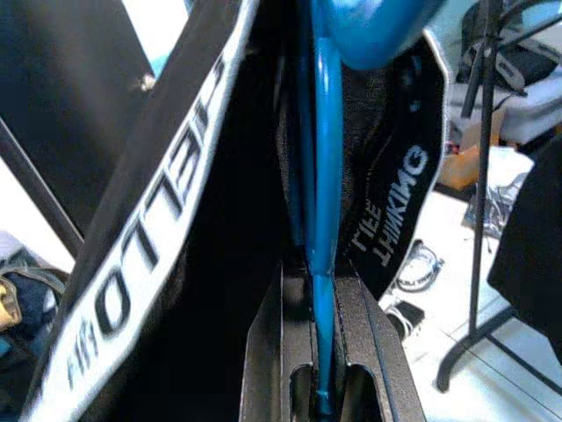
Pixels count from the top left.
(1) Estimate depth: the spot at pixel (x=386, y=263).
Solution: 14.2 centimetres
(2) What depth does the camera see the spot at pixel (x=22, y=339) at?
Solution: 63.7 centimetres
(3) What distance separates the spot at pixel (x=521, y=303) from the camera?
Solution: 61.7 centimetres
(4) Distance from the spot at pixel (x=521, y=303) to the spot at pixel (x=439, y=331)?
Solution: 49.1 centimetres
(5) what is the distance from camera to the spot at pixel (x=439, y=331) minus the distance to the spot at pixel (x=331, y=308)
Solution: 98.7 centimetres
